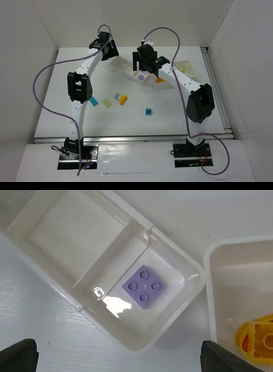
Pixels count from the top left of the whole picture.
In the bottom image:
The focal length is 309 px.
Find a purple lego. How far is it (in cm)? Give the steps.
Location: (143, 287)
Endpoints: (132, 299), (157, 275)
Apparent span = √((157 − 132)² + (299 − 275)²) = 35 px
True span ≈ 3.4 cm
Depth = focal length × true span ÷ apparent span = 309 × 3.4 ÷ 35 = 30.0 cm
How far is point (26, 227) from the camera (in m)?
0.32
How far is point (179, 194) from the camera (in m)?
0.32
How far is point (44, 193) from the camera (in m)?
0.31
